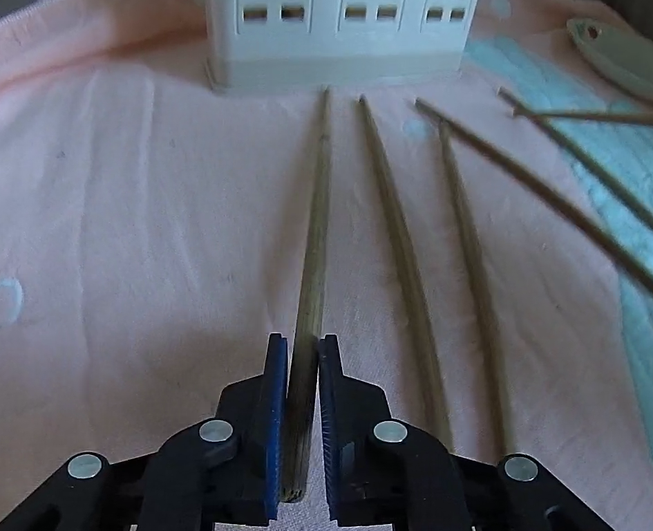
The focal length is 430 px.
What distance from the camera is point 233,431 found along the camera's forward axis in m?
0.078

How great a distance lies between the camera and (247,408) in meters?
0.091

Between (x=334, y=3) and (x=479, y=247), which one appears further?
(x=334, y=3)

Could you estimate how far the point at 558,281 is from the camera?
0.582 ft

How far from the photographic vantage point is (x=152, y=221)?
175 mm

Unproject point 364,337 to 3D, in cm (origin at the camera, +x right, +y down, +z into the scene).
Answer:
(1.4, 2.6, 15.2)

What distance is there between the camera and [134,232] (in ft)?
0.559

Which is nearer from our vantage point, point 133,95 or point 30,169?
point 30,169

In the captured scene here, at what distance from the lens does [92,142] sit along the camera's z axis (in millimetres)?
206

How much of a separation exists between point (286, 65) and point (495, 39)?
271 mm

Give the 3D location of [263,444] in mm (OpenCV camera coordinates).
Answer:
(-12, 35, 77)

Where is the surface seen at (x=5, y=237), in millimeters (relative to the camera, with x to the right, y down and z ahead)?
(-151, -11, 159)

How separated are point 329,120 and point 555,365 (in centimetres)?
17.4

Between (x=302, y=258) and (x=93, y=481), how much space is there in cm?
12.3

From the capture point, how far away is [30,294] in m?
0.144

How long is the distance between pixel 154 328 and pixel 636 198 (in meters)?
0.284

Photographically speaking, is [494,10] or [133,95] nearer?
[133,95]

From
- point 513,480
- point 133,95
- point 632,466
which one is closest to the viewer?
point 513,480

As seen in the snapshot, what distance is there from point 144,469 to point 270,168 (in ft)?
0.524

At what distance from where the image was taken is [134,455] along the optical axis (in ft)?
0.378

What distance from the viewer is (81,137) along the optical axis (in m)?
0.208

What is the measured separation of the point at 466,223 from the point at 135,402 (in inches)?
6.22

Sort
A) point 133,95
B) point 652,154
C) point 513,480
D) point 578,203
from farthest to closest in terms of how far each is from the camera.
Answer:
point 652,154, point 133,95, point 578,203, point 513,480
